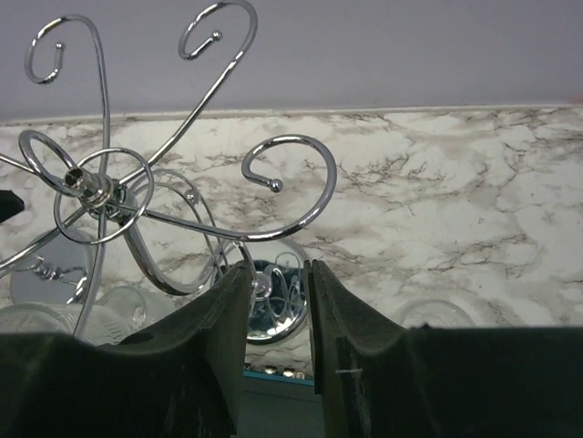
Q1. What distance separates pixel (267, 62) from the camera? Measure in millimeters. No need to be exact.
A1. Approximately 497 millimetres.

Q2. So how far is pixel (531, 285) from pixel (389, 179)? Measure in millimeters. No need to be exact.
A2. 217 millimetres or so.

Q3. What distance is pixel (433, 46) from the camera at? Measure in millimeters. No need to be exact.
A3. Looks like 436 millimetres.

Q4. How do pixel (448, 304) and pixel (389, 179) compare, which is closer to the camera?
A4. That would be pixel (448, 304).

